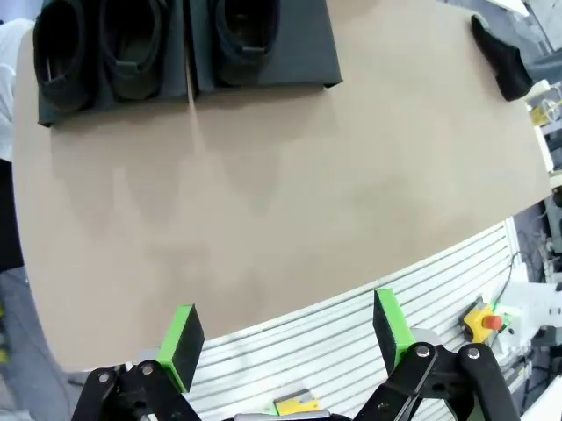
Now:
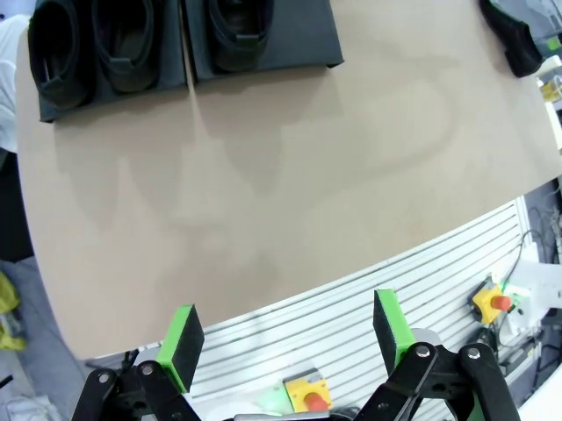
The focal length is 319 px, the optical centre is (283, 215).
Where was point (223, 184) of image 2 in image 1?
[219, 198]
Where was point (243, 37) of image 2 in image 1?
[249, 49]
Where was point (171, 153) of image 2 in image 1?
[168, 164]
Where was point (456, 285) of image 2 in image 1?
[447, 306]
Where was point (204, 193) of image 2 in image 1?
[200, 206]
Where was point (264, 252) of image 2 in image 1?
[259, 267]
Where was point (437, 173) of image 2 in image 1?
[430, 193]
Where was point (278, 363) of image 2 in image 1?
[269, 383]
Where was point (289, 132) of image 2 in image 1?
[286, 148]
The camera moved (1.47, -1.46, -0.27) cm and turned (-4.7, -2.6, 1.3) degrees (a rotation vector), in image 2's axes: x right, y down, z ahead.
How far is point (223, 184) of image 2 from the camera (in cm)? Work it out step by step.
Match in image 1: (219, 198)
Lens distortion: small
Corrected for the turn = (219, 198) rotated by (4.7, 2.6, -1.3) degrees = (233, 173)
Shift in y = 173 − 184 = -11 px
Pixels from centre = 173 − 215 = -42 px
Depth = (focal length × move down − pixels from centre × move ahead) / shift = (319 × (-1.46) − (-42) × (-0.27)) / (-11) = (-465.74 − 11.34) / (-11) = -477.08 / (-11) = 43.4 cm
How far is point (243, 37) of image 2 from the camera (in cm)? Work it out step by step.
Match in image 1: (249, 49)
Lens distortion: too large to triangulate
Estimated depth ≈ 30.6 cm
